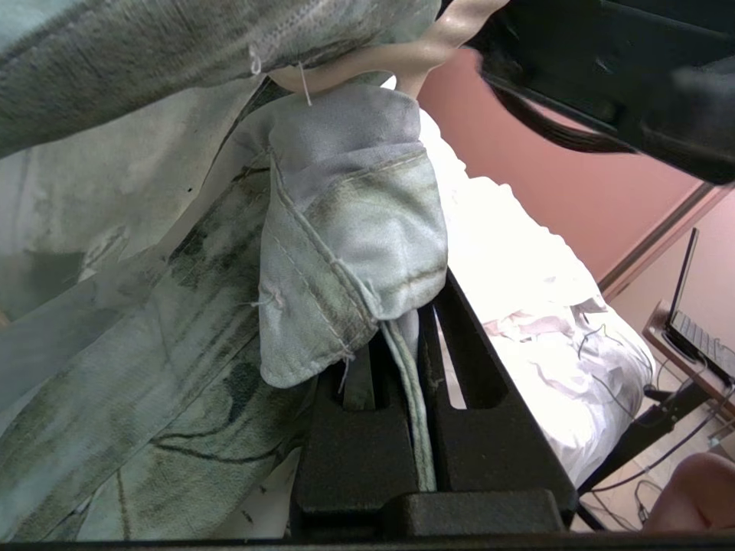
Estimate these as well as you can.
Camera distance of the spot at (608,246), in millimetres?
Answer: 2439 millimetres
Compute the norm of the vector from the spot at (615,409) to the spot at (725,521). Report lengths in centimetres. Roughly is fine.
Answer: 48 centimetres
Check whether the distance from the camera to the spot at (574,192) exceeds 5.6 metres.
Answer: nope
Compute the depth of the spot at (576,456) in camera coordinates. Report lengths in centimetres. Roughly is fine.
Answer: 93 centimetres
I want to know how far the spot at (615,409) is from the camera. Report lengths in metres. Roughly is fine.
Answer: 1.06 metres
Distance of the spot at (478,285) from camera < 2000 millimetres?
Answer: yep
